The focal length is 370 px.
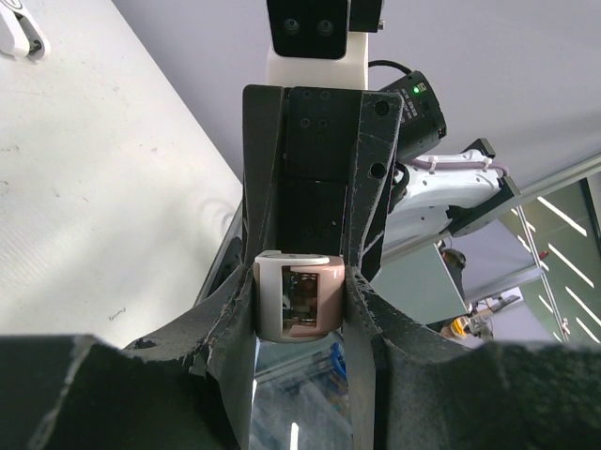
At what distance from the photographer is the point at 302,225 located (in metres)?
0.212

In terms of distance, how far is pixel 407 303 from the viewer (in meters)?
0.954

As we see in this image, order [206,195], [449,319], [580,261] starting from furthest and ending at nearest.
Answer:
[580,261] → [449,319] → [206,195]

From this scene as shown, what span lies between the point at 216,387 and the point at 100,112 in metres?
0.478

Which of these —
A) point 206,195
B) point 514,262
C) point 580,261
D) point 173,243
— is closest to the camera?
point 173,243

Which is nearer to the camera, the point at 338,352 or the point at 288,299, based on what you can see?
the point at 288,299

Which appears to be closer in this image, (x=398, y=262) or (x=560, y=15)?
(x=560, y=15)

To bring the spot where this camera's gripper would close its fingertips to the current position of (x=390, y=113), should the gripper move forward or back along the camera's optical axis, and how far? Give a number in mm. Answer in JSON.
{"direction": "forward", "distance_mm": 35}

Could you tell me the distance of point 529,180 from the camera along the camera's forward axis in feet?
2.483

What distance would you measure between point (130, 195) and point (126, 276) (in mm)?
109

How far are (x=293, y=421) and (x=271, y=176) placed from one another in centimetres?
46.2

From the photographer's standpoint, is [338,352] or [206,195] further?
[338,352]

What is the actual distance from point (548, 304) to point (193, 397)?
4238mm

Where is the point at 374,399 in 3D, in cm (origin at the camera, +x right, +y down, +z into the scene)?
(1.5, 3.5, 7.5)

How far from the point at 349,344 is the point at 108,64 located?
0.560m

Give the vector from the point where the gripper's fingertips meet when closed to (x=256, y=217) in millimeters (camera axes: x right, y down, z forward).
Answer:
(-21, -23, 26)

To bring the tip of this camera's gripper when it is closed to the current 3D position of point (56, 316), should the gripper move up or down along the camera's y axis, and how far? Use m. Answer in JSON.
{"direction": "down", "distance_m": 0.051}

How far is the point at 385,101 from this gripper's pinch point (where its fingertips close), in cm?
9.9

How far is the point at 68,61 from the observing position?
43.8 cm

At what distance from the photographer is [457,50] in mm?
636

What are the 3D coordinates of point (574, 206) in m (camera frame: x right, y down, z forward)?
(2.787, -0.225, 3.712)

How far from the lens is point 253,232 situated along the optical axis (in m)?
0.172

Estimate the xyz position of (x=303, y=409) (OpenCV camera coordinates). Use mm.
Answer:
(4, 282, 571)

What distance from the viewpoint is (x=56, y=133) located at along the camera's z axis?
37.1 cm

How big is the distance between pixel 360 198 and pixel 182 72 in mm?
632

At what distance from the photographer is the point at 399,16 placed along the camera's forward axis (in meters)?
0.614

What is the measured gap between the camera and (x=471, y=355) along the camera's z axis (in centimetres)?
3.9
